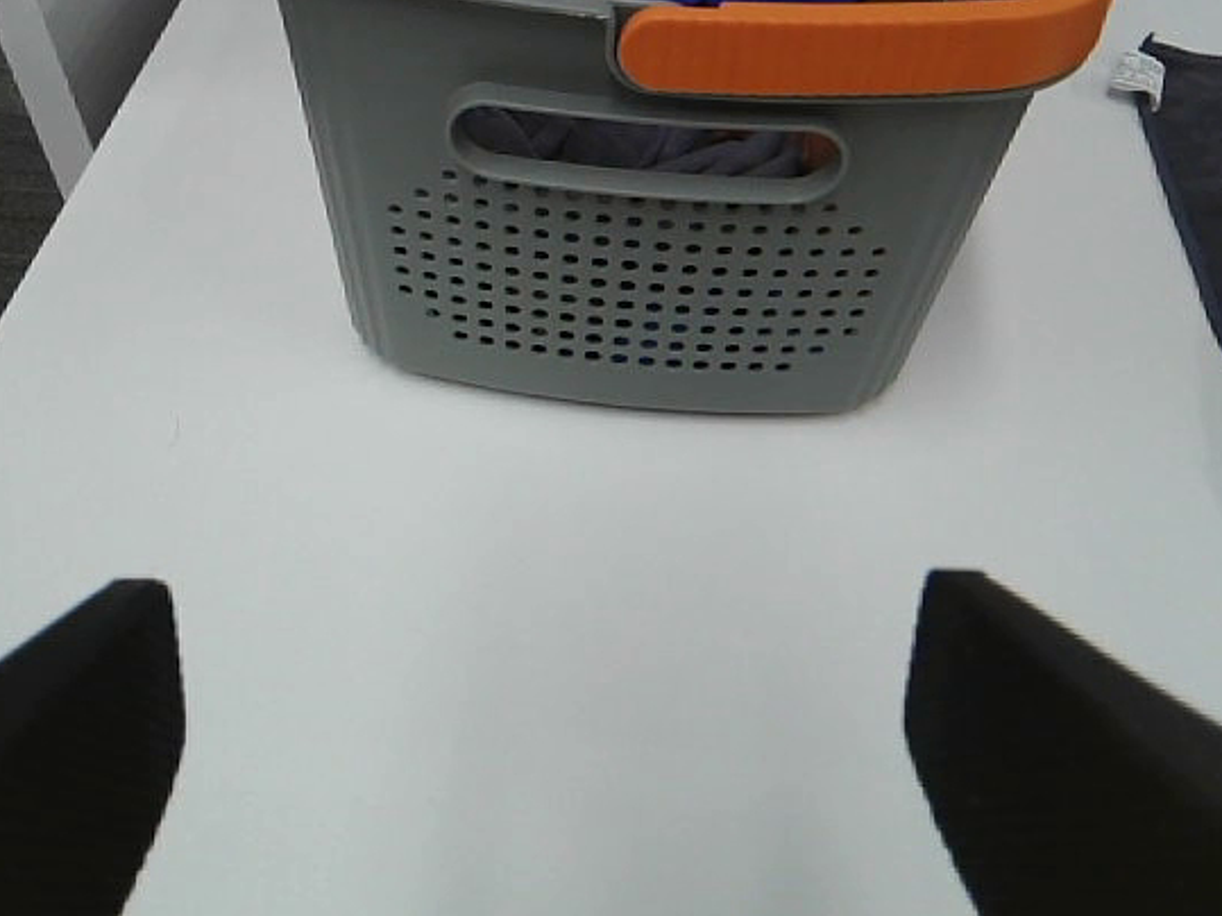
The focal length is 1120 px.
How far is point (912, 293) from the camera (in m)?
0.395
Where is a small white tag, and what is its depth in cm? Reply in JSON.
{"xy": [1141, 71], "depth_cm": 59.8}
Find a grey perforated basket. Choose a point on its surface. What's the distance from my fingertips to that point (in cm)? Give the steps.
Where the fingertips would meet: at (543, 655), depth ≈ 12.1 cm
Grey perforated basket: at (622, 286), depth ≈ 39.6 cm
Ahead = object depth − fingertip depth = 39.6 − 12.1 = 27.5 cm
Right of the fingertips ≈ 2.8 cm
Down from the fingertips ≈ -5.8 cm
Distance = √(ahead² + right² + down²) = √(27.5² + 2.8² + (-5.8)²) = 28.2 cm
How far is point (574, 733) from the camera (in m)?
0.369
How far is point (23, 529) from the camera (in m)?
0.417
